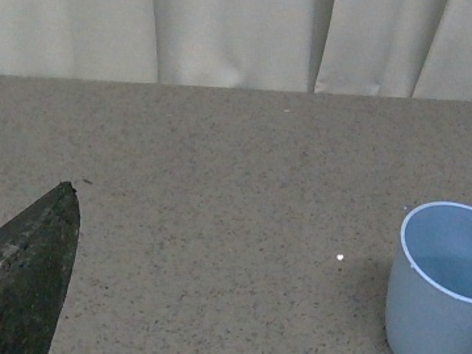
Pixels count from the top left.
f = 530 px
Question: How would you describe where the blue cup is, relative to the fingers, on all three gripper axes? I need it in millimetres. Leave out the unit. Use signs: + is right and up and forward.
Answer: [146, -229, 184]

